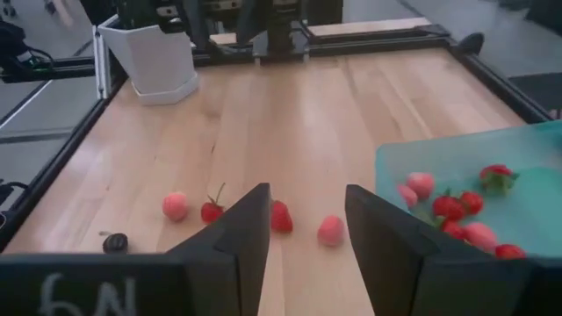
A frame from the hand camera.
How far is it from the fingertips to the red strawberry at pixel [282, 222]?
My estimate: 21.2cm.
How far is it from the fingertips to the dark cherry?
My estimate: 28.4cm.
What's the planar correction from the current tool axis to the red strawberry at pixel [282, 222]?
Move 1.0cm to the left and 12.2cm down.
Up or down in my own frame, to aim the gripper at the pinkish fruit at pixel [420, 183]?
Shift down.
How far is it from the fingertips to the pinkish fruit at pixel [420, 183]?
My estimate: 26.6cm.
